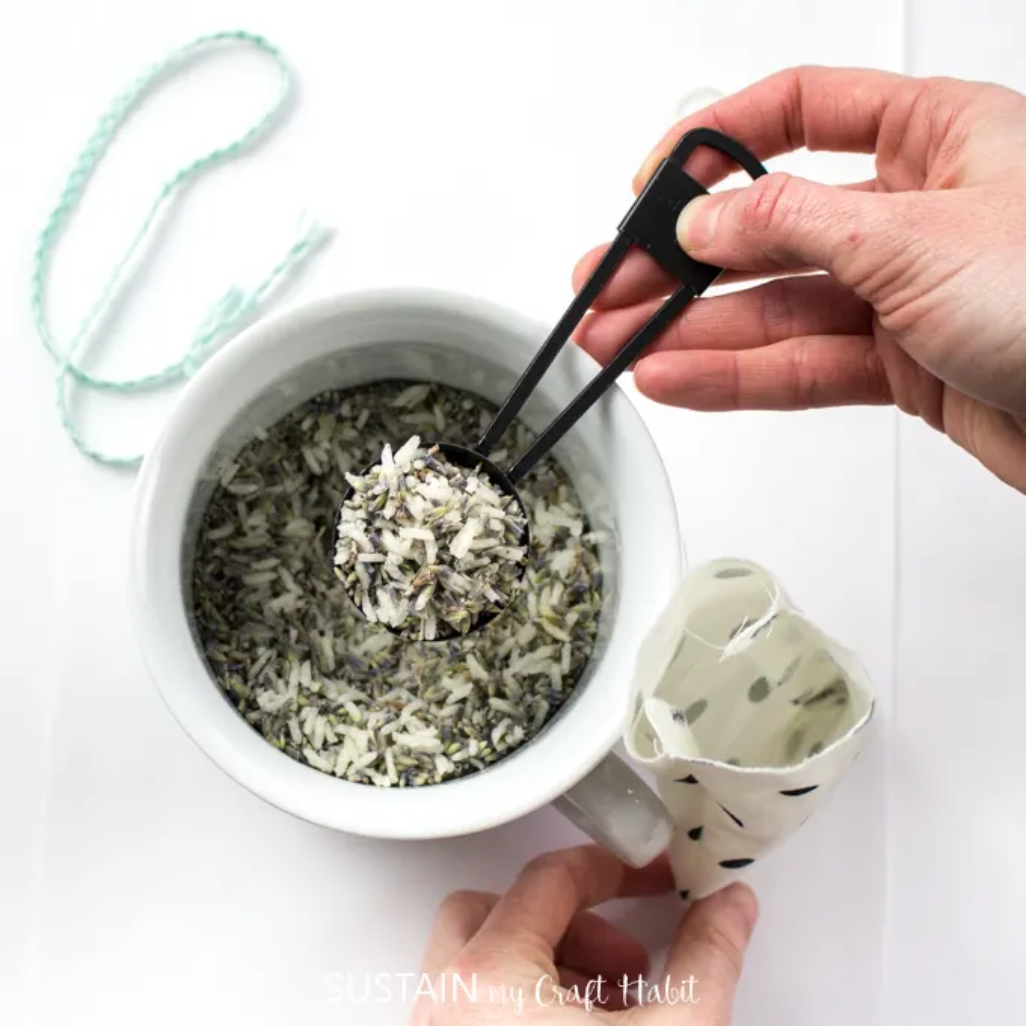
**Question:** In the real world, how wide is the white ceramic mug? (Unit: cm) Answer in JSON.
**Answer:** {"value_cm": 11.6}

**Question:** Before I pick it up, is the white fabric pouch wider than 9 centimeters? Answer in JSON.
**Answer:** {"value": false}

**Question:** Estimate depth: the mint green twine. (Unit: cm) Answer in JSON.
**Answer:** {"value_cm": 39.8}

